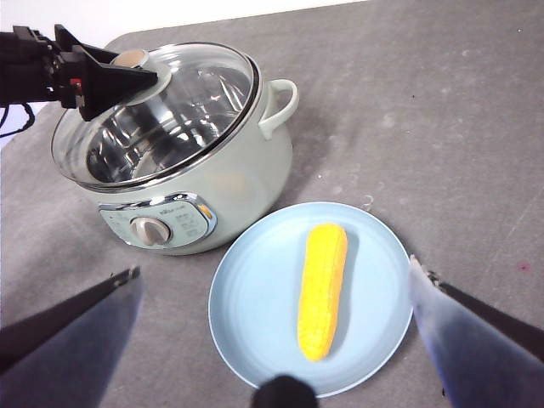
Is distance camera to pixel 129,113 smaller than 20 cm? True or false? false
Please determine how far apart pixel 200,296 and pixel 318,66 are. That's roughly 41.7 cm.
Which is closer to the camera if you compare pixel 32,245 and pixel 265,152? That would be pixel 265,152.
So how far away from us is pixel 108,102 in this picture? 37.8 cm.
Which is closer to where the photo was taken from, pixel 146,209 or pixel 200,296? Pretty sure it's pixel 146,209.
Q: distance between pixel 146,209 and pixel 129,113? It's about 19.1 cm.
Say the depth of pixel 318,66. Close to 63.3 cm.
